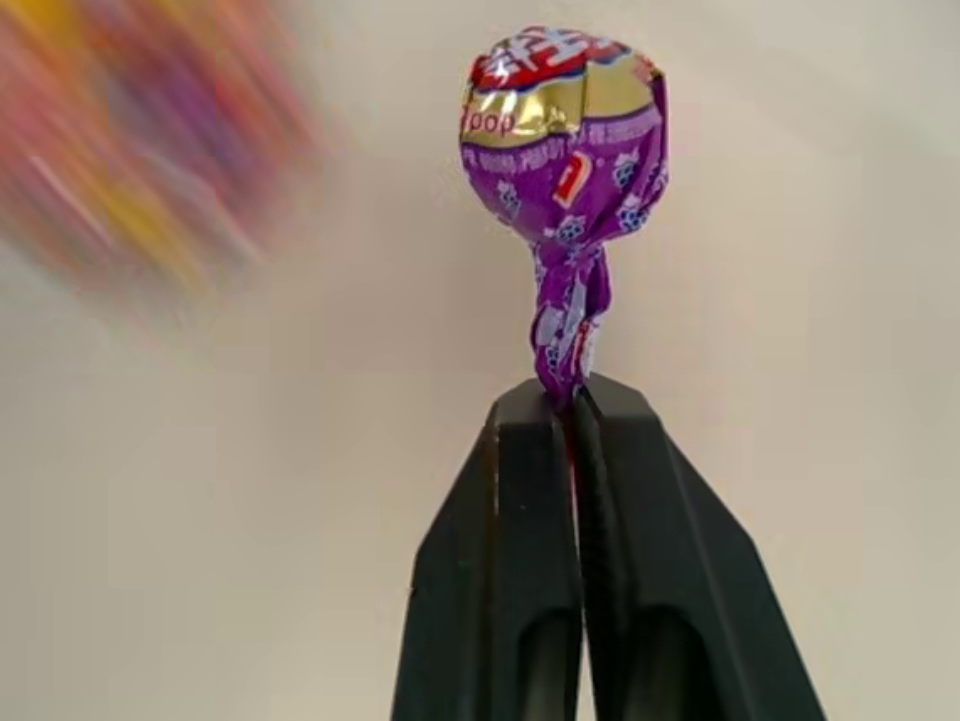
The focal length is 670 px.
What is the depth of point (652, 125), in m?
0.084
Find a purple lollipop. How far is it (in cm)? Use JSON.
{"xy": [565, 117], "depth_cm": 8.1}
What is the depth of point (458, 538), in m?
0.066
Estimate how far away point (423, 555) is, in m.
0.066
